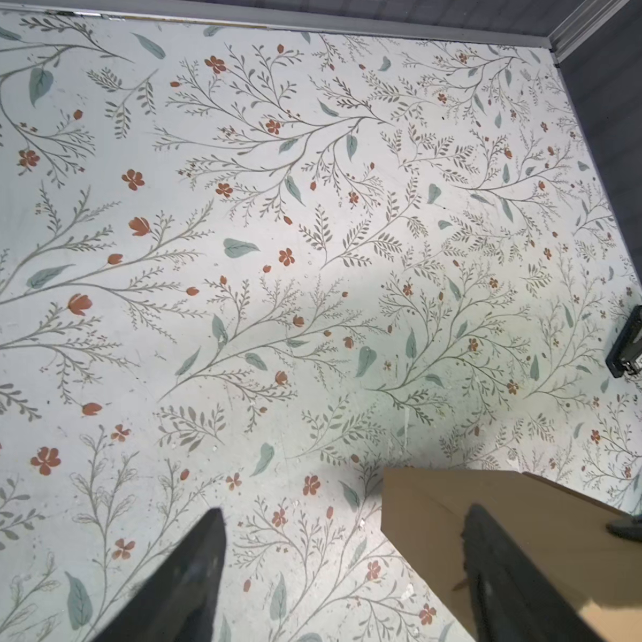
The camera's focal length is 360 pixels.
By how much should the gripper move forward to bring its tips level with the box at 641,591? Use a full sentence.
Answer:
Along the gripper's pointing direction, the box at 641,591 lies ahead of the fingertips by 22 mm.
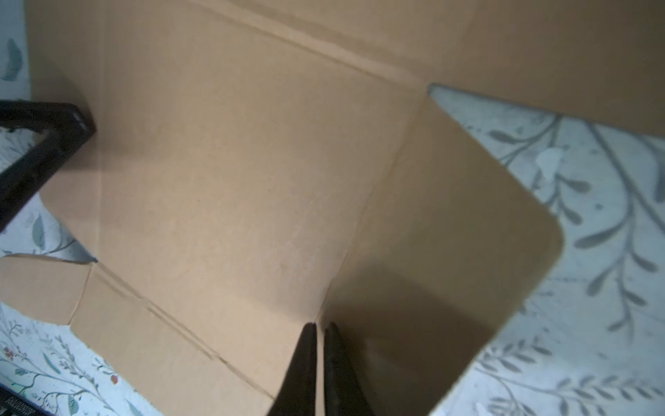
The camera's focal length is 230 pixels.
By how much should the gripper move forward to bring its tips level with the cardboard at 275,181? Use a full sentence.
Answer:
Along the gripper's pointing direction, the cardboard at 275,181 lies ahead of the fingertips by 26 mm.
